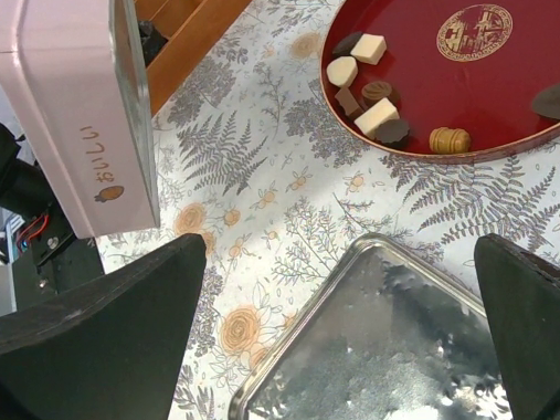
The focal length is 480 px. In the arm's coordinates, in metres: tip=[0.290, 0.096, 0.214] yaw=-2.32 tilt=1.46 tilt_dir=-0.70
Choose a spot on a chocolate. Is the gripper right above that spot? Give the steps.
Chocolate: at (557, 102)
Where the gripper would land: (478, 371)
Gap right in the picture ≈ 0.090 m
Gap up in the picture ≈ 0.176 m
Picture right, in the arm's axes = (cos(yaw), sin(yaw)) = (cos(-2.32), sin(-2.32)) = (-0.681, -0.732)
Picture up, in the arm's axes = (-sin(yaw), cos(yaw)) = (0.732, -0.681)
Move = gap right × picture right + gap up × picture up = 0.090 × (-0.681, -0.732) + 0.176 × (0.732, -0.681) = (0.068, -0.186) m
Goal = tip + move = (0.290, 0.096) + (0.068, -0.186) = (0.358, -0.090) m
Distance to move = √(0.068² + (-0.186)²) = 0.198 m
Lined up (within 0.02 m)? 0.198 ≥ 0.02, so no
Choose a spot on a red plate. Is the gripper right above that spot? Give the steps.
Red plate: at (469, 85)
Where the gripper would land: (478, 371)
Gap right in the picture ≈ 0.030 m
Gap up in the picture ≈ 0.234 m
Picture right, in the arm's axes = (cos(yaw), sin(yaw)) = (cos(-2.32), sin(-2.32)) = (-0.681, -0.732)
Picture up, in the arm's axes = (-sin(yaw), cos(yaw)) = (0.732, -0.681)
Move = gap right × picture right + gap up × picture up = 0.030 × (-0.681, -0.732) + 0.234 × (0.732, -0.681) = (0.151, -0.181) m
Goal = tip + move = (0.290, 0.096) + (0.151, -0.181) = (0.441, -0.085) m
Distance to move = √(0.151² + (-0.181)²) = 0.236 m
Lined up (within 0.02 m)? 0.236 ≥ 0.02, so no
